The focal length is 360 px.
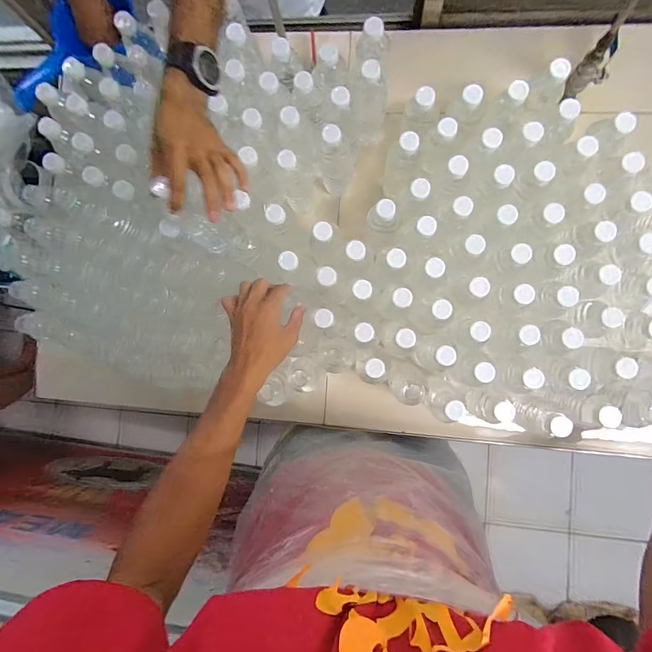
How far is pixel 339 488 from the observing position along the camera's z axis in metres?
0.41

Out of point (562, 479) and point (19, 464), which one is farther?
point (562, 479)

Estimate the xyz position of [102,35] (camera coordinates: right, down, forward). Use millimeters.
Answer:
(-408, -530, 660)

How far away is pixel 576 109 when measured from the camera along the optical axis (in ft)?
1.59

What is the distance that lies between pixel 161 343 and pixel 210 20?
430 millimetres

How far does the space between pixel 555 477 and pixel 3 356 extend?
7.845ft

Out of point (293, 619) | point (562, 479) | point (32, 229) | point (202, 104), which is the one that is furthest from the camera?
point (562, 479)

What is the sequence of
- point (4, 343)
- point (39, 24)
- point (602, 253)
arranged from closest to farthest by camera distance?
point (602, 253)
point (39, 24)
point (4, 343)

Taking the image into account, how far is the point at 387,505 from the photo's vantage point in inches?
15.06

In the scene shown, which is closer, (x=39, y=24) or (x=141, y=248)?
(x=141, y=248)

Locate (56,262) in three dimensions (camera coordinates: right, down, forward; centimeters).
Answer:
(-43.9, -10.4, 59.0)

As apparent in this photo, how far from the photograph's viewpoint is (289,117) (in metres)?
0.53

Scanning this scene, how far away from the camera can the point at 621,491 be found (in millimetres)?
1235

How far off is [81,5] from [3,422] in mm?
1296

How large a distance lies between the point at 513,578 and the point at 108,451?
1.80 m

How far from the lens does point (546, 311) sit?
53.0 cm

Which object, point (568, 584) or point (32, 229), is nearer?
point (32, 229)

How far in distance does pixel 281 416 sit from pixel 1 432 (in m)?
1.21

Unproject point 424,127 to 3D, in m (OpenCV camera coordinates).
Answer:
(0.151, -0.303, 0.552)

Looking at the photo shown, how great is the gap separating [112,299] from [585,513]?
1.69 meters

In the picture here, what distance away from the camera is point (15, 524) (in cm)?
91.4

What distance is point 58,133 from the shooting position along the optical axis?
1.942 ft

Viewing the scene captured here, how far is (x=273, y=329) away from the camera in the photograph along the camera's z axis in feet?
1.51
